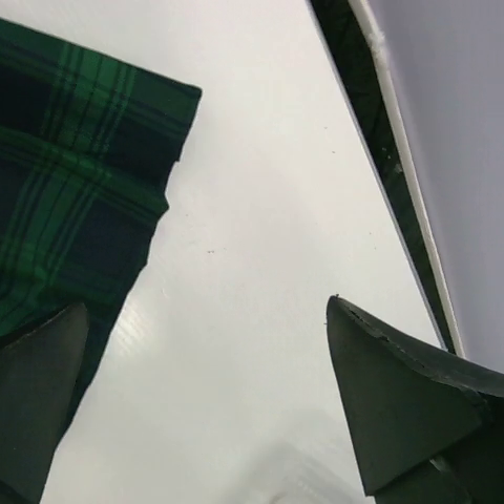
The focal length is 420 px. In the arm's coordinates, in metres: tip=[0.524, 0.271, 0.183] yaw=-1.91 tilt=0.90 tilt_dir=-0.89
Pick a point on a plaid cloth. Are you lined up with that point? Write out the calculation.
Plaid cloth: at (33, 146)
Going straight down, the gripper lands at: (92, 260)
Gap right in the picture: about -0.030 m
Gap up in the picture: about 0.070 m
Picture right, in the arm's axes = (cos(yaw), sin(yaw)) = (cos(-1.91), sin(-1.91)) = (-0.333, -0.943)
Picture up, in the arm's axes = (-sin(yaw), cos(yaw)) = (0.943, -0.333)
Move = gap right * picture right + gap up * picture up = -0.030 * (-0.333, -0.943) + 0.070 * (0.943, -0.333) = (0.076, 0.005) m
New position = tip + move = (0.524, 0.271) + (0.076, 0.005) = (0.600, 0.276) m
Distance to move = sqrt(0.076^2 + 0.005^2) = 0.076 m
Lined up (within 0.02 m)? 0.076 >= 0.02, so no
